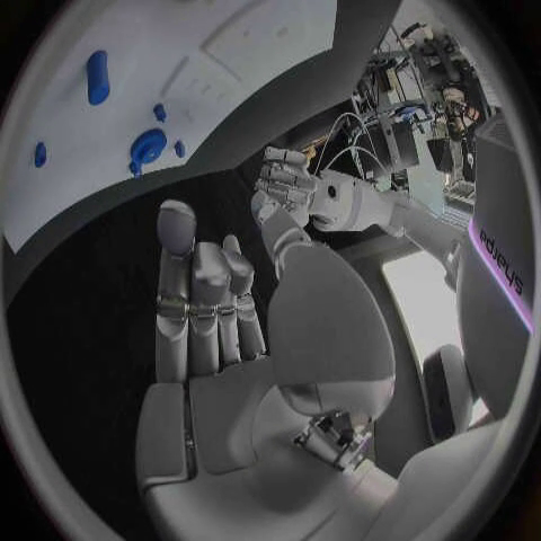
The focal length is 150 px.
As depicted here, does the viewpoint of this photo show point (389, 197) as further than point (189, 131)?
Yes

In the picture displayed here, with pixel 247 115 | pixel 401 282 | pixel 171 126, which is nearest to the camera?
pixel 171 126

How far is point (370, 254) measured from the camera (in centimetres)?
201.6

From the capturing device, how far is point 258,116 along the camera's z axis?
322 mm

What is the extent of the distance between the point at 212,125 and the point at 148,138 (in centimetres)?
14.8

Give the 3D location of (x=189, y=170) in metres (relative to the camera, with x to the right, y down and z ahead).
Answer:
(-0.237, -0.247, 0.394)

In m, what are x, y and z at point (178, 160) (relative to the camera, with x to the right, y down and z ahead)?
(-0.204, -0.204, 0.280)

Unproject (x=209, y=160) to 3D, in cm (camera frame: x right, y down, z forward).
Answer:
(-18.7, -28.7, 42.3)

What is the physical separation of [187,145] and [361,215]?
1.420 ft

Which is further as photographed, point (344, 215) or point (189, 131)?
point (344, 215)

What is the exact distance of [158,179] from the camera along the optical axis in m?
0.30

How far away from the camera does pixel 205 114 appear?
199mm

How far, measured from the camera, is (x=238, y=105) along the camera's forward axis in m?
0.23

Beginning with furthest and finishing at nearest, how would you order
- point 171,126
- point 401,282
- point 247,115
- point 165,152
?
point 401,282 → point 247,115 → point 165,152 → point 171,126

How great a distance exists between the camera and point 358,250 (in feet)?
7.28

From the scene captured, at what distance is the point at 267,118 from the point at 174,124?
0.30m

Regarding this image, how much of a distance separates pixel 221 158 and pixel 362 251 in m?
2.40

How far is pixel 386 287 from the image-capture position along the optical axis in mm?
1488

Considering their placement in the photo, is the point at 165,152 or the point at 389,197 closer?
the point at 165,152

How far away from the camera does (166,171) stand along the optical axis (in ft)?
0.97

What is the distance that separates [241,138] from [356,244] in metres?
2.56

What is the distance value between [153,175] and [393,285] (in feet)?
7.01

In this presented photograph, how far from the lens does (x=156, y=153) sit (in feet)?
0.57
